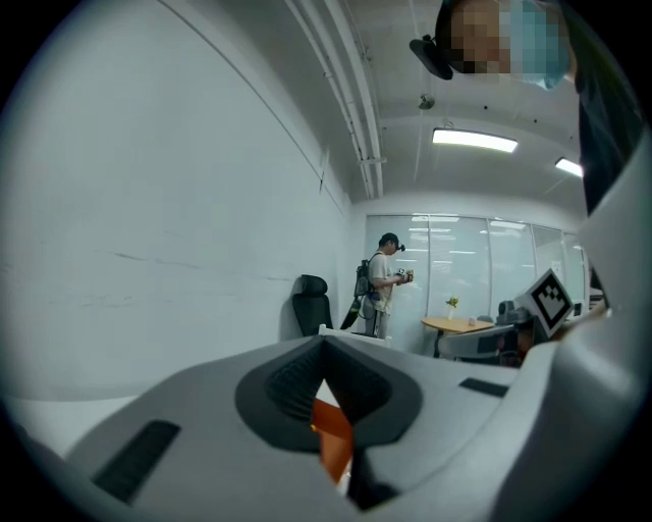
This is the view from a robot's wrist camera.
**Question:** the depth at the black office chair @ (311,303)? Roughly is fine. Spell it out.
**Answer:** Four feet

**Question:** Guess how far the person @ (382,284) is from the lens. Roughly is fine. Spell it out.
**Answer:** Five feet

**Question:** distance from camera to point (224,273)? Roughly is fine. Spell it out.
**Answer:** Two feet

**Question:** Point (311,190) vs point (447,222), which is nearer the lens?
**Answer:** Point (311,190)

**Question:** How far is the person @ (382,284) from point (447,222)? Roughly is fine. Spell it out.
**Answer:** Six feet

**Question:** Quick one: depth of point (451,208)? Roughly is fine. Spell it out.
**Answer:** Seven feet

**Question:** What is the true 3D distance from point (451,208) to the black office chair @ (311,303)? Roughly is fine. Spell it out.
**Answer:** Nine feet

